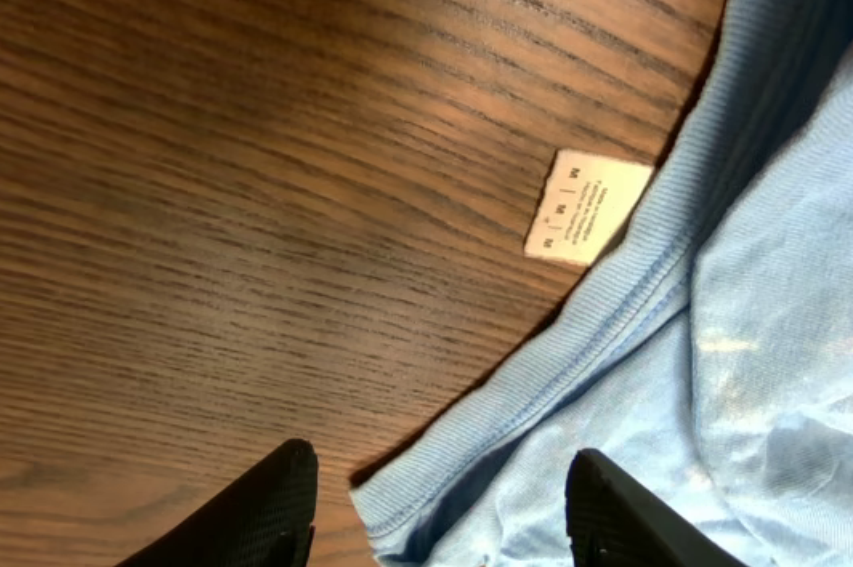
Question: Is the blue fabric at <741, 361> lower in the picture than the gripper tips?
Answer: No

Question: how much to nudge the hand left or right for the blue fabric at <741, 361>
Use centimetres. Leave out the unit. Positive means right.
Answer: 8.6

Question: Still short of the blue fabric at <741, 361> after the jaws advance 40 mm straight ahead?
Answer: Yes

